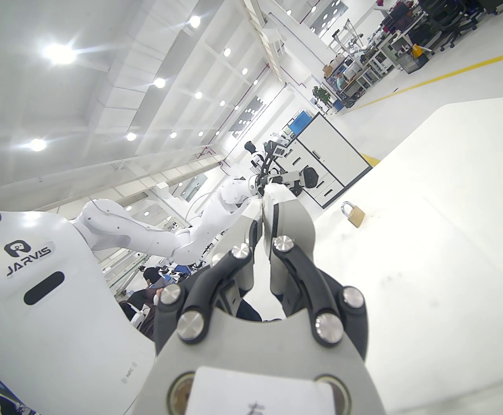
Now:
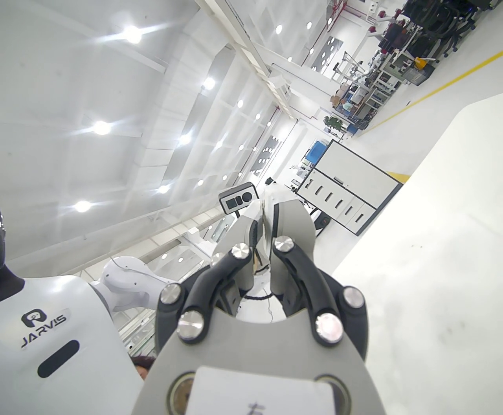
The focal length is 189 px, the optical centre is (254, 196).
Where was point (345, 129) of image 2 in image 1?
[331, 103]
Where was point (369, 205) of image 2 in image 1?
[339, 182]
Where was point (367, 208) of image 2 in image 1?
[336, 185]
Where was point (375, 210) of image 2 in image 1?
[343, 187]
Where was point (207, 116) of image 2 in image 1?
[189, 60]
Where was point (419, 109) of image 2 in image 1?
[402, 98]
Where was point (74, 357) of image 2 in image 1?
[59, 287]
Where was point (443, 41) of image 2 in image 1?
[443, 34]
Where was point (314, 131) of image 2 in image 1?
[300, 100]
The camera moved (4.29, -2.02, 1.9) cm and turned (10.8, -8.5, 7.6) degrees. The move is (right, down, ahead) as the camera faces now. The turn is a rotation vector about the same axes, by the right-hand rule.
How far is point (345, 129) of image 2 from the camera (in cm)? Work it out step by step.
In image 1: (331, 103)
Lens distortion: small
With the camera's turn undone = (331, 103) rotated by (-10.8, 8.5, -7.6) degrees = (347, 129)
Parallax in x = 347 - 345 = 2 px, too small to triangulate
Estimated depth ≈ 541.6 cm
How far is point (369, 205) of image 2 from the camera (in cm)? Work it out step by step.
In image 1: (339, 182)
Lens distortion: small
With the camera's turn undone = (339, 182) rotated by (-10.8, 8.5, -7.6) degrees = (375, 204)
Parallax in x = 375 - 369 = 6 px, too small to triangulate
Estimated depth ≈ 205.8 cm
